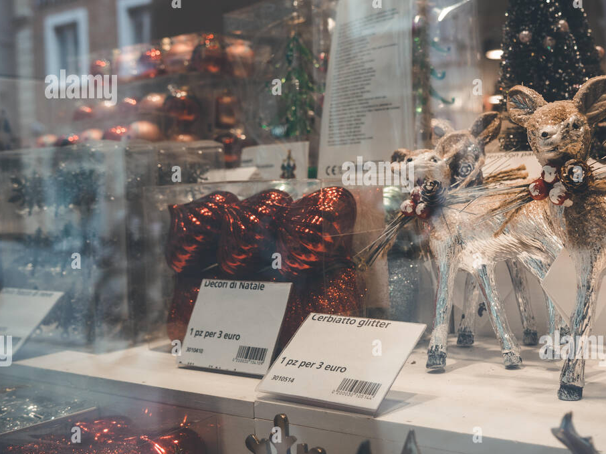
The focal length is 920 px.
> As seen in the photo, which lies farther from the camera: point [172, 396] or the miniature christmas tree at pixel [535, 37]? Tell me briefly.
The farther one is the miniature christmas tree at pixel [535, 37].
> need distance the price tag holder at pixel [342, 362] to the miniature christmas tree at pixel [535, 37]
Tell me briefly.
Somewhere around 11.8 in.
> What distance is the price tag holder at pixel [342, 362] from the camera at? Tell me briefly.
That's 21.7 in.
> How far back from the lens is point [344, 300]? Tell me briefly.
The depth is 24.9 in.
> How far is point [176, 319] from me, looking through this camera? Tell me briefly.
It's 28.0 in away.
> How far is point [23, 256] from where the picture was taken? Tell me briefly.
Roughly 31.0 in from the viewpoint.
